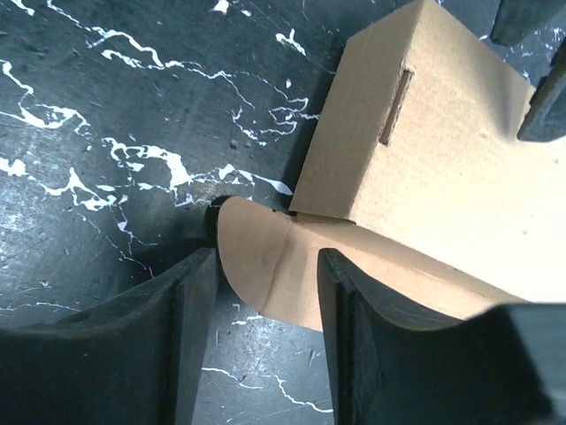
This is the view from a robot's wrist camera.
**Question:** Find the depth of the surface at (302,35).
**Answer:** 6.5 in

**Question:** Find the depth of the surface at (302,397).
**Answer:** 7.1 in

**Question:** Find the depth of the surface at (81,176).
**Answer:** 5.2 in

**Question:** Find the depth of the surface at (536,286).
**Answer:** 6.4 in

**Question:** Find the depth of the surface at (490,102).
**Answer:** 5.6 in

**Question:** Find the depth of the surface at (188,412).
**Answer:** 4.1 in

